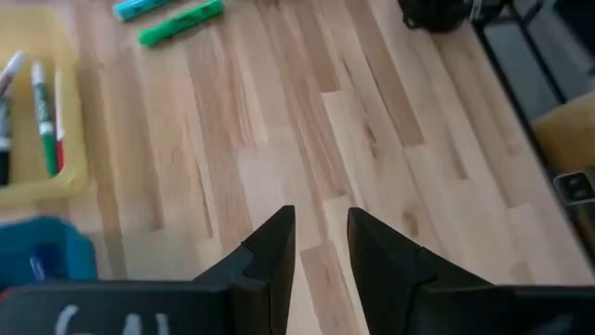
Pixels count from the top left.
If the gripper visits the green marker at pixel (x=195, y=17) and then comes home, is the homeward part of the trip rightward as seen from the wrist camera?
yes

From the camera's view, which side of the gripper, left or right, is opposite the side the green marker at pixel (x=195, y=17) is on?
right

